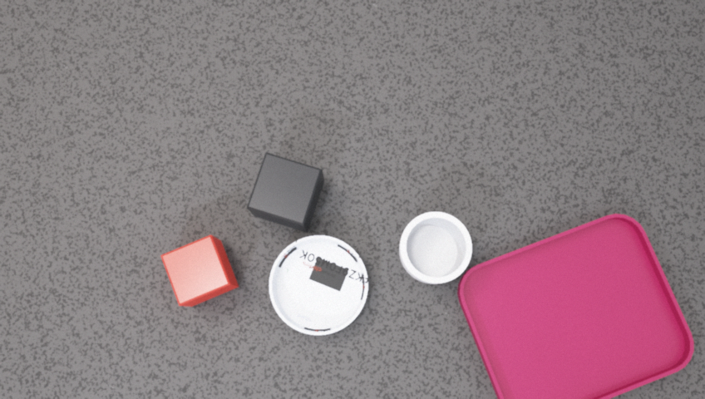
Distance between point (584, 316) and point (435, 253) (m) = 0.125
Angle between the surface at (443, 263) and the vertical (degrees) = 90
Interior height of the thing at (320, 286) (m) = 0.015
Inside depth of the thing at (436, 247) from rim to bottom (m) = 0.032
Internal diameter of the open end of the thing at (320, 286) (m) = 0.071
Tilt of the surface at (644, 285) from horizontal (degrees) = 0
